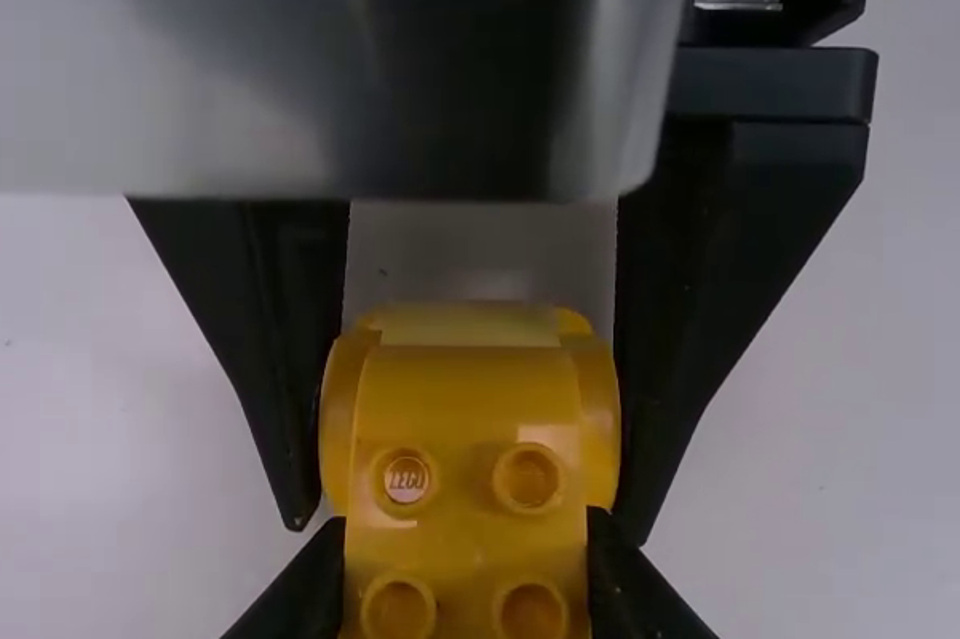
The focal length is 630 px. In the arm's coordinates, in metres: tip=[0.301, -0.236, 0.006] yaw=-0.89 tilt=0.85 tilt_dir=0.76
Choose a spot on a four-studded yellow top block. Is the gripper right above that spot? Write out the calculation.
Four-studded yellow top block: pixel (472, 412)
Where the gripper would land: (465, 548)
Error right in the picture: about 0.002 m
Error up in the picture: about 0.017 m
Picture right, in the arm's axes = (cos(yaw), sin(yaw)) = (cos(-0.89), sin(-0.89)) = (0.629, -0.777)
Picture up, in the arm's axes = (-sin(yaw), cos(yaw)) = (0.777, 0.629)
Move = error right * picture right + error up * picture up = 0.002 * (0.629, -0.777) + 0.017 * (0.777, 0.629) = (0.014, 0.009) m
Target = tip + move = (0.301, -0.236) + (0.014, 0.009) = (0.315, -0.227) m
Distance to move = sqrt(0.014^2 + 0.009^2) = 0.017 m
Lined up (within 0.02 m)? 0.017 < 0.02, so yes
